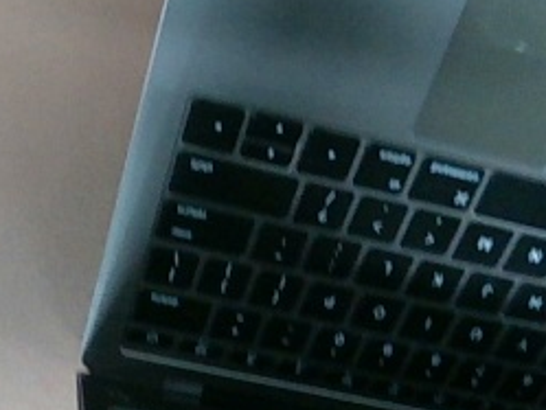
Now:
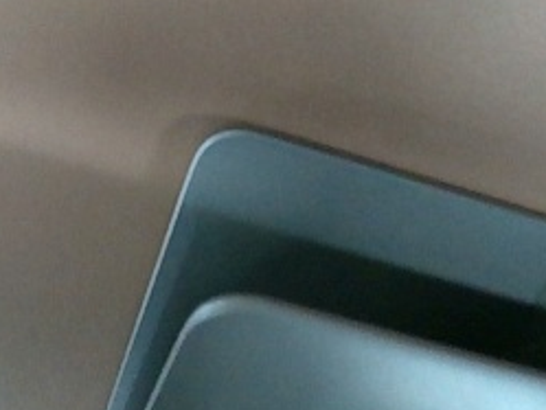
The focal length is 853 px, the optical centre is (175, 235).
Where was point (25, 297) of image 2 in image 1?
out of view
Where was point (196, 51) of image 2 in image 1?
out of view
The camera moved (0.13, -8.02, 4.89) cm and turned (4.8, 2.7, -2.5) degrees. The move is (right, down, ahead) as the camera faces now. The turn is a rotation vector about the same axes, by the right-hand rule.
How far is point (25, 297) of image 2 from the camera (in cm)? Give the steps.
Same point in image 1: out of view, so can't triangulate
Depth: about 19.9 cm
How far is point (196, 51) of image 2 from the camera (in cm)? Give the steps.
Same point in image 1: out of view, so can't triangulate
Depth: about 17.3 cm
